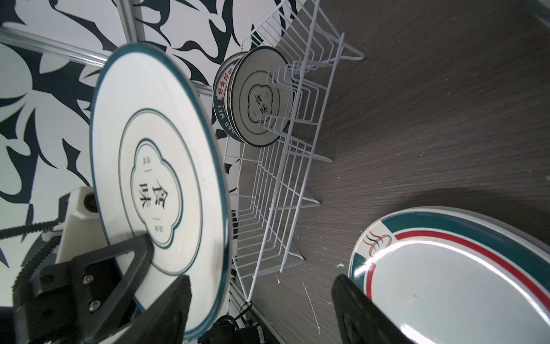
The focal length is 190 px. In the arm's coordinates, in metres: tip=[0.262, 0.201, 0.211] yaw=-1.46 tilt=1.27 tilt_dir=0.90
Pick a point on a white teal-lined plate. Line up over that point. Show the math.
White teal-lined plate: at (453, 274)
Going straight down, the gripper lands at: (449, 265)
Offset right in the picture ≈ 0.001 m
Offset up in the picture ≈ -0.006 m
Picture right, in the arm's axes = (cos(yaw), sin(yaw)) = (cos(-1.46), sin(-1.46)) = (0.111, -0.994)
Picture up, in the arm's axes = (-sin(yaw), cos(yaw)) = (0.994, 0.111)
Move = offset right × picture right + offset up × picture up = 0.001 × (0.111, -0.994) + (-0.006) × (0.994, 0.111) = (-0.006, -0.002) m
Target = tip + move = (0.262, 0.201) + (-0.006, -0.002) = (0.256, 0.199) m
Distance to move = √((-0.006)² + (-0.002)²) = 0.006 m
Lined up before the move (within 0.02 m)? 0.006 < 0.02, so yes
